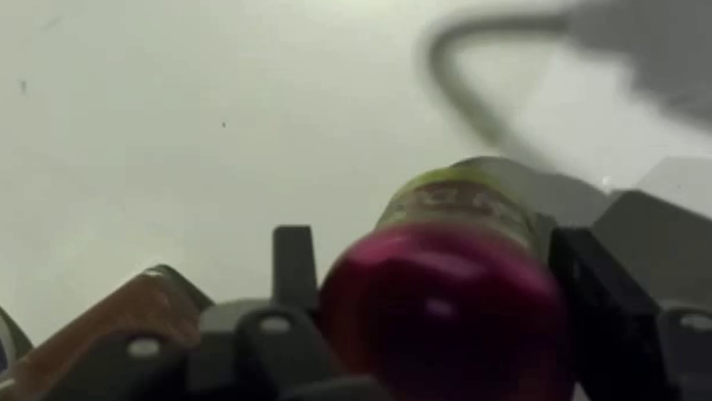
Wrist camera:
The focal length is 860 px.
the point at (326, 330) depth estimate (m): 0.160
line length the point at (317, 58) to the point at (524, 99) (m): 0.055
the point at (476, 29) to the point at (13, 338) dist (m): 0.180
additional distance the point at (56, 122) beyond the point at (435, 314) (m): 0.100
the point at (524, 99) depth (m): 0.220
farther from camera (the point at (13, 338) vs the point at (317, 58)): point at (13, 338)
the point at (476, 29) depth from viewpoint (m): 0.218
